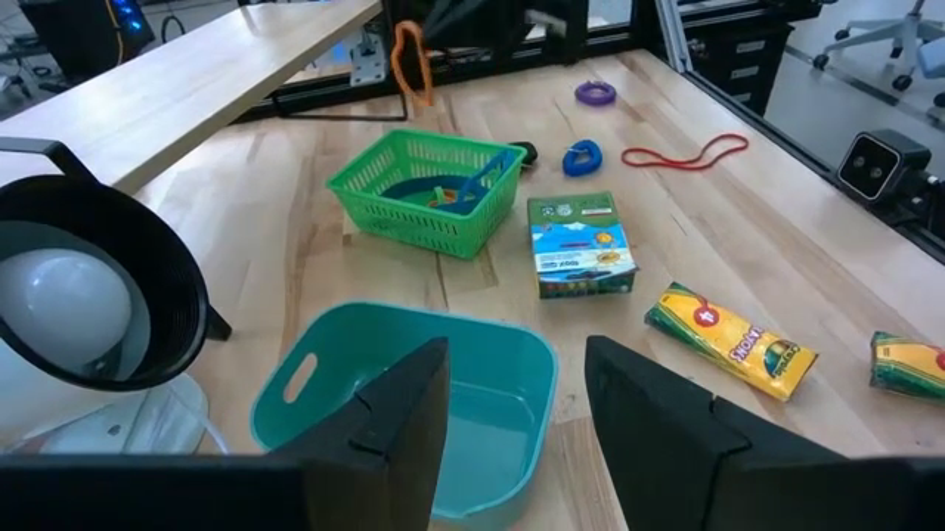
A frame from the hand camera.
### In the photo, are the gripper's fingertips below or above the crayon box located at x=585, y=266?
Below

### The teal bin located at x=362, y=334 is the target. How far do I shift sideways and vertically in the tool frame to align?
Left: 8 cm / down: 9 cm

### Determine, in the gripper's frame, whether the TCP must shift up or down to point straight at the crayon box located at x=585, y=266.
Down

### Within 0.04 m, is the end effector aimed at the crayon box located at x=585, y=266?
No

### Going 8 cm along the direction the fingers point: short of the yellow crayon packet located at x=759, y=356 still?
Yes

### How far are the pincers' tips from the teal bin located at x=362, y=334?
About 22 cm

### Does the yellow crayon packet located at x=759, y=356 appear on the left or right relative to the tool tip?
Right

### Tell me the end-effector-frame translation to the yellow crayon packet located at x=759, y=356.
Right: 16 cm / down: 9 cm / forward: 16 cm

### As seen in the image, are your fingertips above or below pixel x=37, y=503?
Above

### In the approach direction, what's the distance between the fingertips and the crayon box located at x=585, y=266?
About 23 cm

